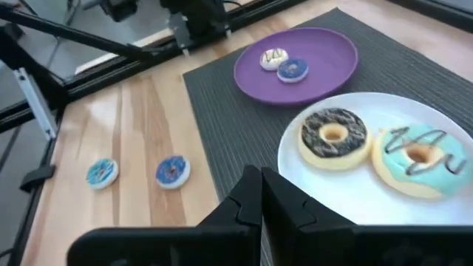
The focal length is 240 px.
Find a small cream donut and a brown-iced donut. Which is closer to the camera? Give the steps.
Small cream donut: pixel (273, 56), depth ~ 41.9 cm
Brown-iced donut: pixel (334, 134), depth ~ 27.8 cm
Compare the depths: 27.8 < 41.9
Closer to the camera: brown-iced donut
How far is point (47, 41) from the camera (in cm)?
304.0
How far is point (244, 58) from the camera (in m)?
0.44
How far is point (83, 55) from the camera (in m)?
2.46
